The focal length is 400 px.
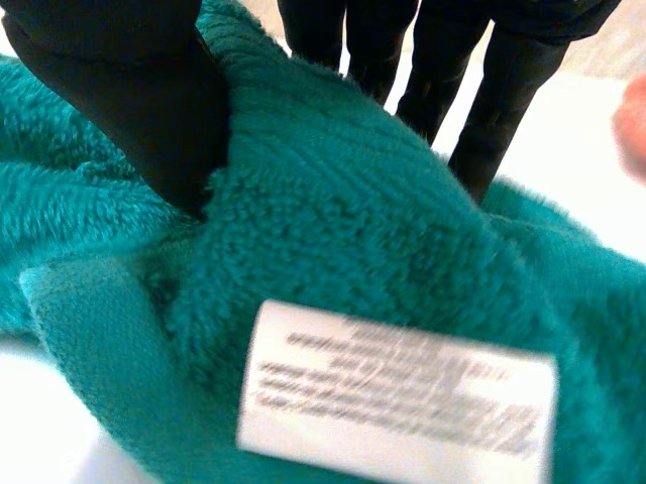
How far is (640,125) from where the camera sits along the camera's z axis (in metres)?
0.270

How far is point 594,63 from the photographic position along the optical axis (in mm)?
544

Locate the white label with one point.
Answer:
(394, 394)
